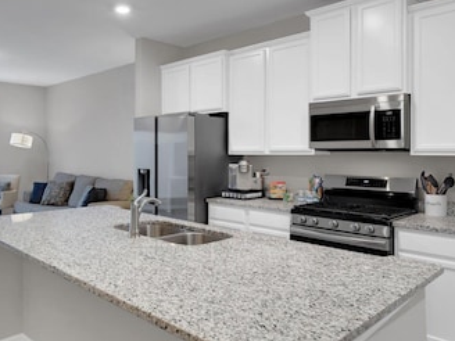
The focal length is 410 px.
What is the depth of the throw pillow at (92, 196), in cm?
552.7
